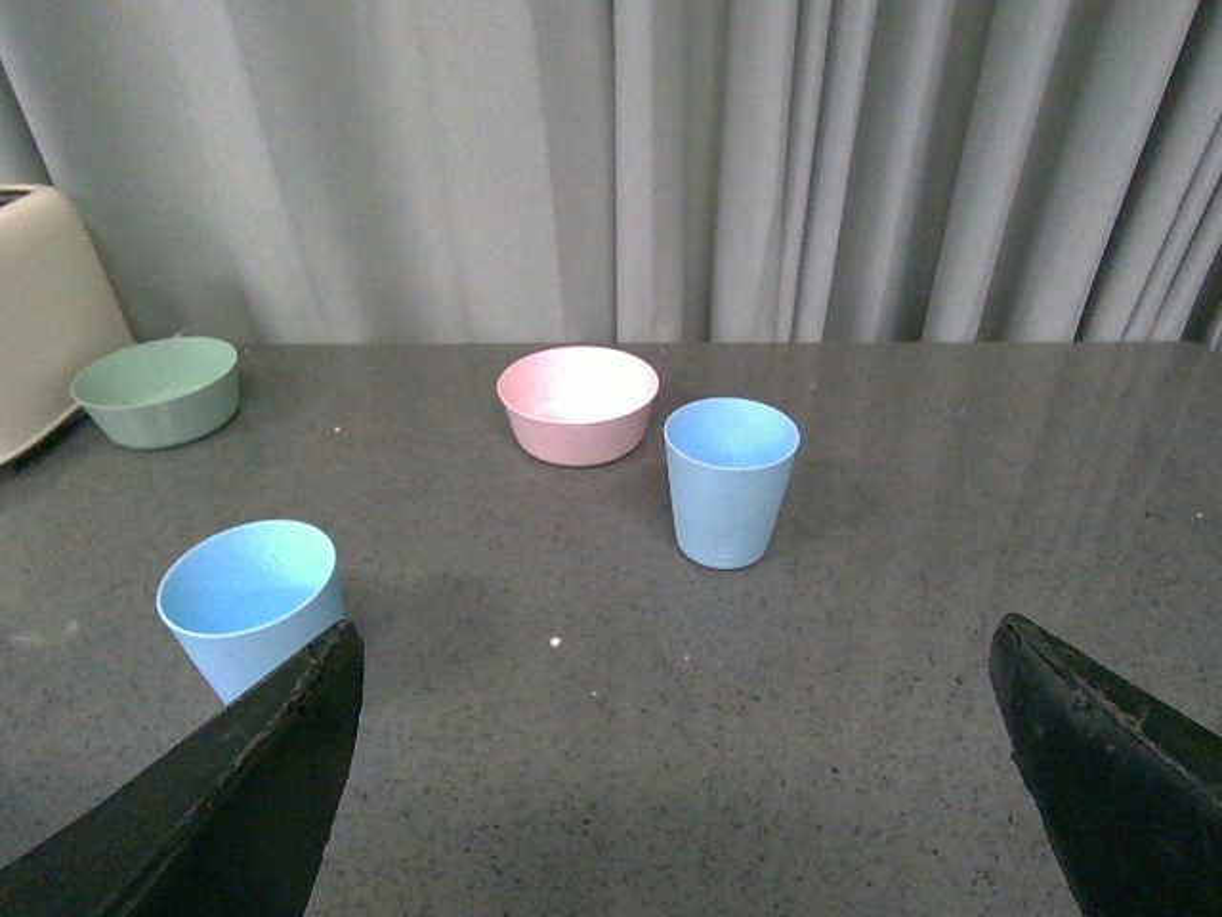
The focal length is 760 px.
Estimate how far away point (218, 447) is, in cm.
58.8
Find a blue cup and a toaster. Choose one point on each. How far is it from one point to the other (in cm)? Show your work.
Blue cup: at (732, 447), depth ≈ 47.9 cm
Toaster: at (62, 319), depth ≈ 61.9 cm
Gap in the image plane ≈ 53.9 cm
Depth gap = 61.9 - 47.9 = 14.0 cm
Total distance = sqrt(gap in the image plane^2 + depth gap^2) = sqrt(53.9^2 + 14.0^2) = 55.7 cm
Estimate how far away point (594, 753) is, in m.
0.355
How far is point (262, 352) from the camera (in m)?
0.740
